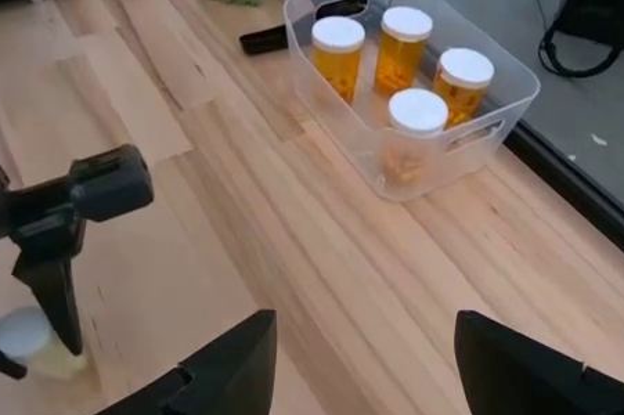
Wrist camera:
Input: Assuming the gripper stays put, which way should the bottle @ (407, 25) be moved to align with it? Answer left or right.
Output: Left.
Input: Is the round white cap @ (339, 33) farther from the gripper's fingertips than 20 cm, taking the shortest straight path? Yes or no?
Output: Yes.
